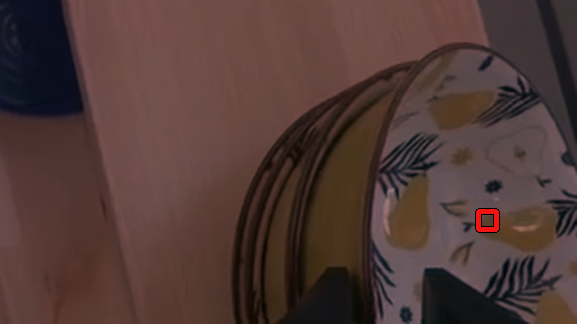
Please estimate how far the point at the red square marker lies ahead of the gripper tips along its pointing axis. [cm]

roughly 7.3cm

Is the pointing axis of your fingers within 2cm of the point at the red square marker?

no

